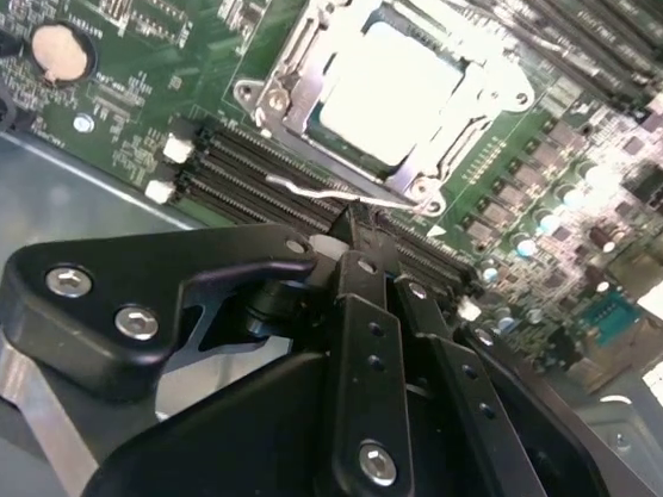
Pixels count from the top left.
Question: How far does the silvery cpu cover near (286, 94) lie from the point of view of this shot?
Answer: The silvery cpu cover near (286, 94) appears at a camera distance of 18.3cm.

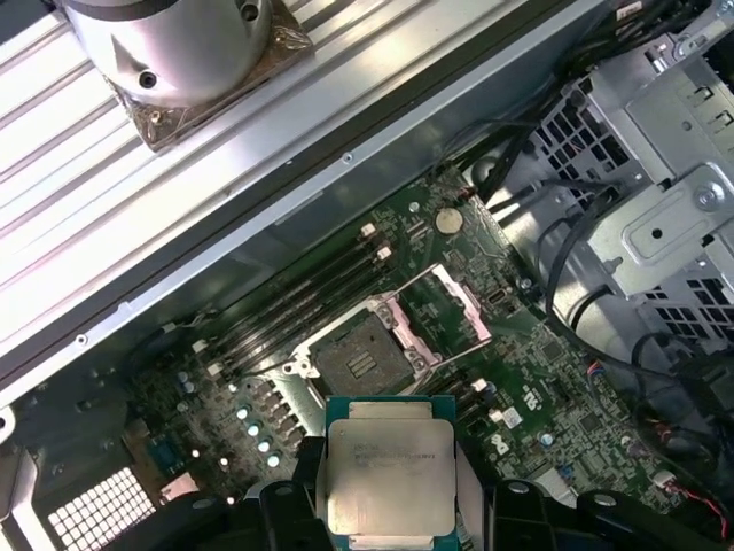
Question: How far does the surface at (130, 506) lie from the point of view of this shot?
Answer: The surface at (130, 506) appears at a camera distance of 27.9cm.

